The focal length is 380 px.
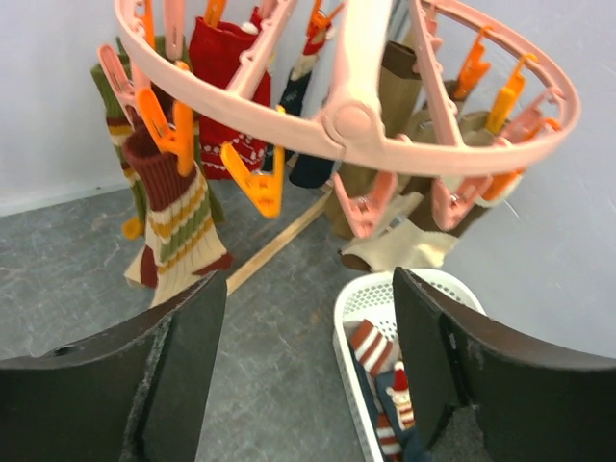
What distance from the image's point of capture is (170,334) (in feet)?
0.304

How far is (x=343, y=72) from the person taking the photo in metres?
0.181

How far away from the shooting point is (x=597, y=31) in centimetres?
45.5

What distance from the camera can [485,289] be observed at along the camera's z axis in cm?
67.3

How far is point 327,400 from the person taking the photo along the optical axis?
1.669 ft

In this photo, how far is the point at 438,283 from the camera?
58.4 centimetres

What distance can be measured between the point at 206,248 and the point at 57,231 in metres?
0.321

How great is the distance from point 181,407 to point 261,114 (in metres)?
0.131

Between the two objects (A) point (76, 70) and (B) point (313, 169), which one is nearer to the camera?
(A) point (76, 70)

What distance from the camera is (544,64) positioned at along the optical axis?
12.35 inches

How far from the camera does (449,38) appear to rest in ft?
1.958

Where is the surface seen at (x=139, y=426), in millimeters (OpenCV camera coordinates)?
(-35, 40, 76)

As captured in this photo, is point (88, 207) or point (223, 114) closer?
point (223, 114)

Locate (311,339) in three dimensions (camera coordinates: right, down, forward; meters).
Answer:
(-0.003, 0.157, 0.554)

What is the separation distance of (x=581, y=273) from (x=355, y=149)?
1.726 feet

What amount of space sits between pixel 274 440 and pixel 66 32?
542mm

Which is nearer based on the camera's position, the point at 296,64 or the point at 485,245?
the point at 296,64

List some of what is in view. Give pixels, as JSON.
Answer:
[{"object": "round pink hanger", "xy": [351, 120]}]
